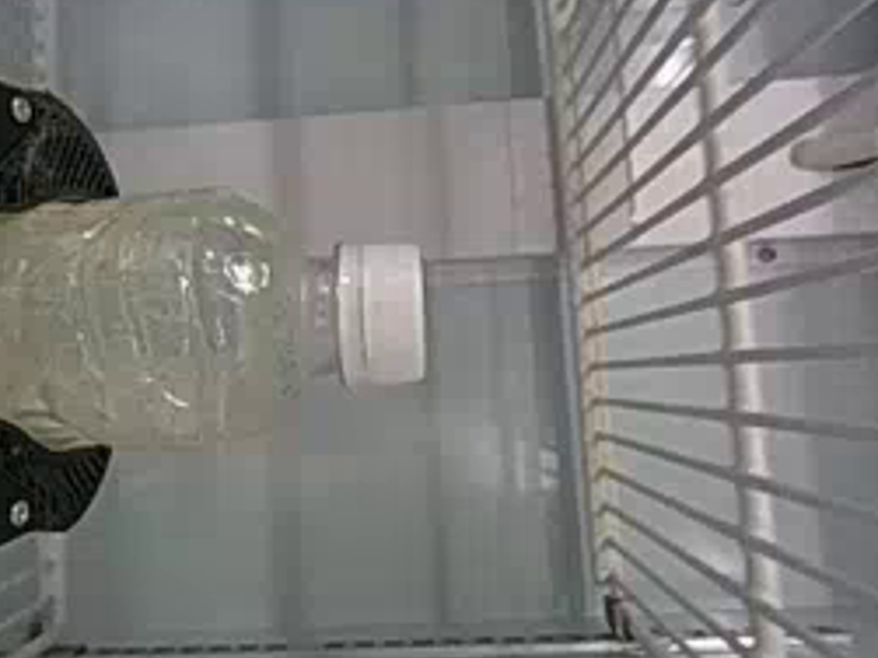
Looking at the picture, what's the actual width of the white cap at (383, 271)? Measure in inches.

0.7

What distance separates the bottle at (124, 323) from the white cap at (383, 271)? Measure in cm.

5.2

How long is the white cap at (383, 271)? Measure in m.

0.029

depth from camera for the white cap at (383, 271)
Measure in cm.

15.6

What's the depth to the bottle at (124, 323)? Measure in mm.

146

